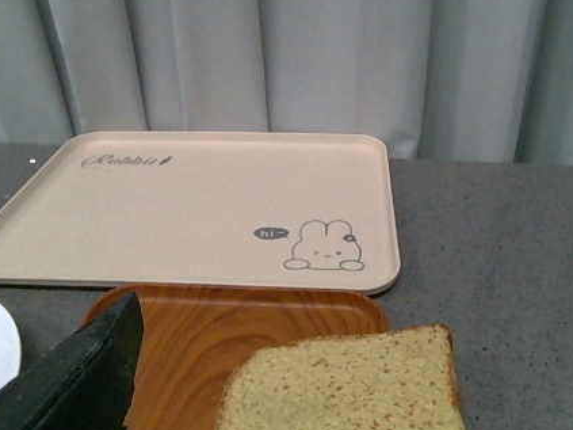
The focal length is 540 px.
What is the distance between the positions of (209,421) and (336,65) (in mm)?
392

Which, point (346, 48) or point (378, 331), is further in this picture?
point (346, 48)

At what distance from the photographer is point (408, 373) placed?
326 millimetres

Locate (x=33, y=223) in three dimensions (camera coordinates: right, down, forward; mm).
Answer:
(-247, 7, 535)

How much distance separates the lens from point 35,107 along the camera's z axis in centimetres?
64.4

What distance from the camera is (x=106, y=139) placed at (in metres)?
0.66

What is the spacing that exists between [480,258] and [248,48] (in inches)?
12.72

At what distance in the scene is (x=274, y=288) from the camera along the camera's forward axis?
42.4cm

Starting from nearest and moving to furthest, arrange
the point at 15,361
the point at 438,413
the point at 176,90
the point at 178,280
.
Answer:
the point at 438,413 → the point at 15,361 → the point at 178,280 → the point at 176,90

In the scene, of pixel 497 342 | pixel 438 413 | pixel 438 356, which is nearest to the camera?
pixel 438 413

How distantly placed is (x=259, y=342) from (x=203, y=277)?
0.09 m

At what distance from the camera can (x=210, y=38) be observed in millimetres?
569

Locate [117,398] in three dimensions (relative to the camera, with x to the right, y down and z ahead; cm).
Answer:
(-2.8, 3.0, 9.1)

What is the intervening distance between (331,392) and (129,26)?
1.504 feet

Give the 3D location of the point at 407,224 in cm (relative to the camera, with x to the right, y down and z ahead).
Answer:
(11.5, 0.9, 51.2)

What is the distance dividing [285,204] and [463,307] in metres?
0.20

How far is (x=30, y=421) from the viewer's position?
2.76 inches

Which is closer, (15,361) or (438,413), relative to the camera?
(438,413)

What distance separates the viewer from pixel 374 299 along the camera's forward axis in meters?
0.43

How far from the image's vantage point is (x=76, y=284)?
45.0 cm

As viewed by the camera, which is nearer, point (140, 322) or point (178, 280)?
point (140, 322)

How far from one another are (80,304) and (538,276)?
1.229 ft

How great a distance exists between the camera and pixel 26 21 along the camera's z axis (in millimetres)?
585
